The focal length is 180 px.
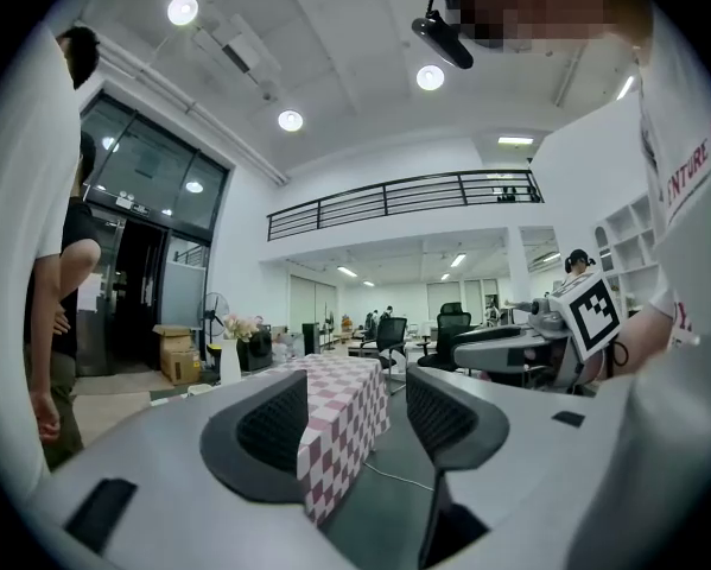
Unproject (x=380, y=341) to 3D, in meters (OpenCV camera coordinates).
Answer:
(0.368, 0.840, 2.575)

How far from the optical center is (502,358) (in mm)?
140

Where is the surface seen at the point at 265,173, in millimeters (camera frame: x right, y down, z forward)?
(-2399, -2942, 4014)

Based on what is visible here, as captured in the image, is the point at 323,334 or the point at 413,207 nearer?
the point at 413,207

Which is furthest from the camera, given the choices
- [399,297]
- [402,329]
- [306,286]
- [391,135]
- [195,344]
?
[399,297]

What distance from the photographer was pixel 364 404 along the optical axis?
2.616 feet

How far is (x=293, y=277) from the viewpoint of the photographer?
5347 millimetres

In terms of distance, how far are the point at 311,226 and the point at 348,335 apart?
480.7 cm

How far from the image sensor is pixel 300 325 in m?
5.426

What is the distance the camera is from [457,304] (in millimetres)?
2158

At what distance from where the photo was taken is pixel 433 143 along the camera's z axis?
10.301 ft

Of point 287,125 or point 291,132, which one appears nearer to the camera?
point 287,125

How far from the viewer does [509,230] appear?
2380mm

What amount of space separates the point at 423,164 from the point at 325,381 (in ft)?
13.437

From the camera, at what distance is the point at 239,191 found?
346.6 centimetres

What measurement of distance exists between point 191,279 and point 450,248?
5561 millimetres

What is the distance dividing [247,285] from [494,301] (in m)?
8.418

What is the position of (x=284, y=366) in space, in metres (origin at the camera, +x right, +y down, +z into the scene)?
(-0.471, 0.538, 1.083)

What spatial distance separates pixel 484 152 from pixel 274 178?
555.6 centimetres

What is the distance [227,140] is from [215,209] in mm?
1570

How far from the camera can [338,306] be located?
7600 millimetres

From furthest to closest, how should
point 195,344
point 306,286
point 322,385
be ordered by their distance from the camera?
1. point 306,286
2. point 195,344
3. point 322,385

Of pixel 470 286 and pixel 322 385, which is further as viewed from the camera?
pixel 470 286
